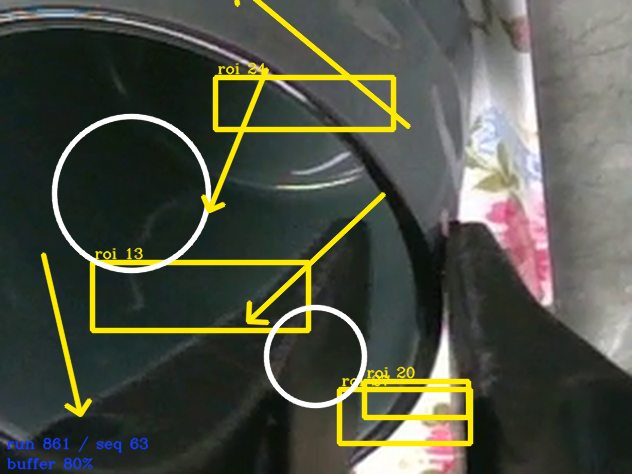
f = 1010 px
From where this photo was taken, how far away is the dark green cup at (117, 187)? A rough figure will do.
20 cm
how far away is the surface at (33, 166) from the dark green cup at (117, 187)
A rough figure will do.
2 cm
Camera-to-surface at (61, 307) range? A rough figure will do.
18 cm
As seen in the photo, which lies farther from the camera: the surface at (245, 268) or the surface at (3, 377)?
the surface at (245, 268)
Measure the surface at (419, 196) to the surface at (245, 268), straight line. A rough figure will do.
8 cm
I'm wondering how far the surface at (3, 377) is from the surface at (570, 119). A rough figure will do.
13 cm
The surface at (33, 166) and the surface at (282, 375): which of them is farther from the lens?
the surface at (33, 166)
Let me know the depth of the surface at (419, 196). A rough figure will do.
13 cm
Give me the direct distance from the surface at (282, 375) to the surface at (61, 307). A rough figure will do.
10 cm
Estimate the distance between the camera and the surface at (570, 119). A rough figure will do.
22 cm
